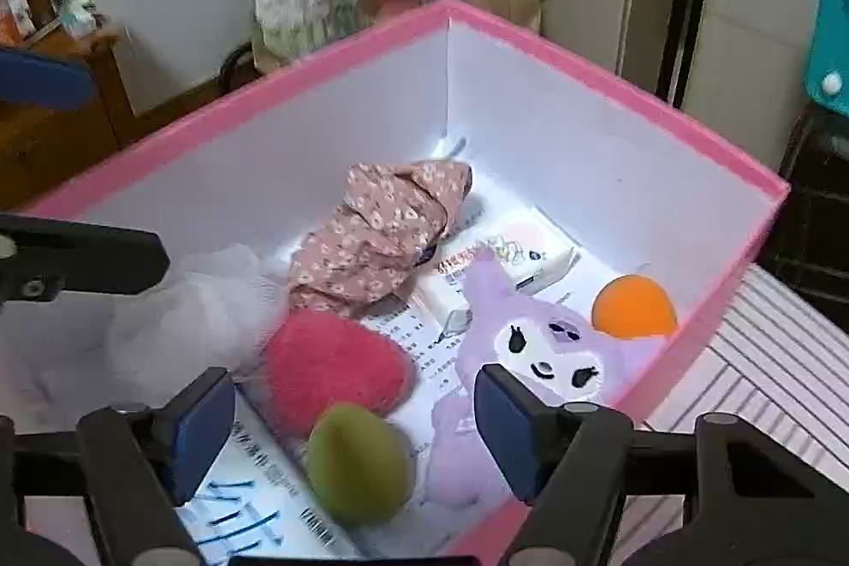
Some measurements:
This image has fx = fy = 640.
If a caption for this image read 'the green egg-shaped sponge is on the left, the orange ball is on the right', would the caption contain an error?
no
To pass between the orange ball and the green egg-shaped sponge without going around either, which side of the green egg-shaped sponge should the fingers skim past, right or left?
right
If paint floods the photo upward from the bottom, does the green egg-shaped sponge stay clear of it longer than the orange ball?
no
